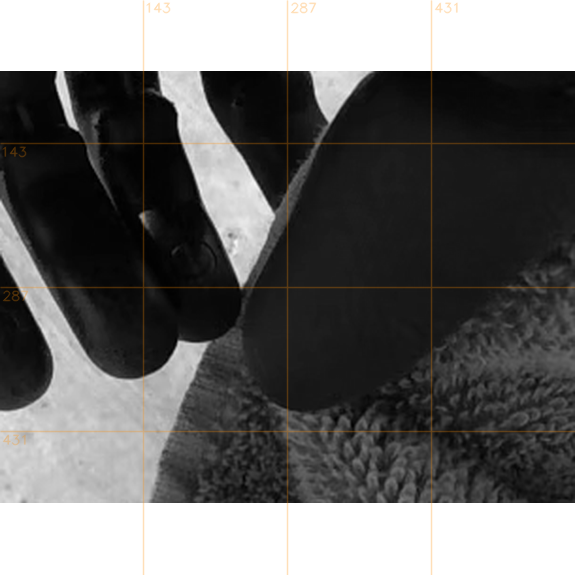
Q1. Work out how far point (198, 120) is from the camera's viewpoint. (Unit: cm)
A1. 72.2 centimeters

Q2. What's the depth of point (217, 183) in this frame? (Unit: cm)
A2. 71.3 centimeters

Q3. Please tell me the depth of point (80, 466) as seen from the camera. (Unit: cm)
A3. 61.3 centimeters

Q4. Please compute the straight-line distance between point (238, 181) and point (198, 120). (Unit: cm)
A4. 6.9 centimeters

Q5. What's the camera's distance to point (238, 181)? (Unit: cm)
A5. 71.7 centimeters

